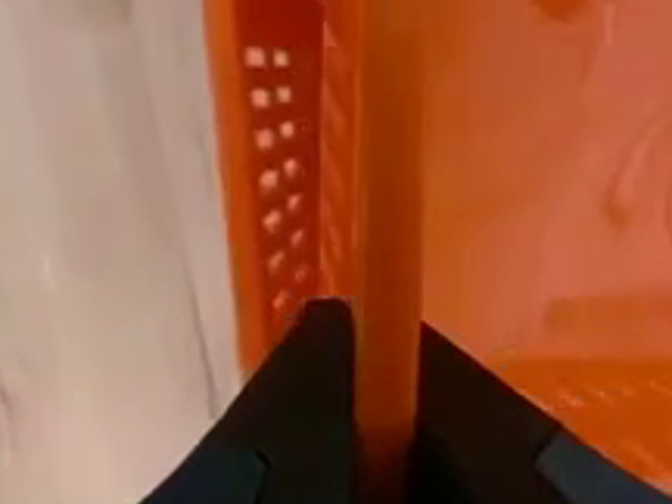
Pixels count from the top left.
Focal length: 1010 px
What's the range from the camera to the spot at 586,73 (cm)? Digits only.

18.4

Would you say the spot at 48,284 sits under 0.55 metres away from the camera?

yes

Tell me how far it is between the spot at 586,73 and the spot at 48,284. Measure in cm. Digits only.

24.2

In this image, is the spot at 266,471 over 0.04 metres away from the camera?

yes

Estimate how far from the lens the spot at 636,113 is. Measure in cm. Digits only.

19.0

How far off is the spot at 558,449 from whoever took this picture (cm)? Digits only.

7.3

